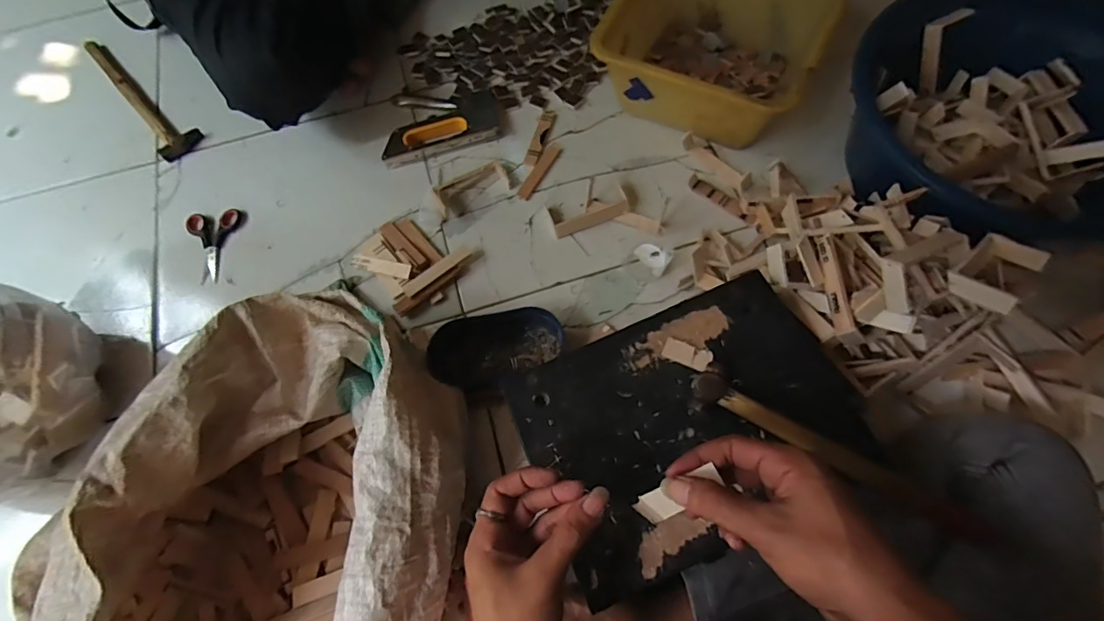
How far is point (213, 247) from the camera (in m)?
0.693
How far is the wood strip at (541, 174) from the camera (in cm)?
70.9
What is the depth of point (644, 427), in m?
0.434
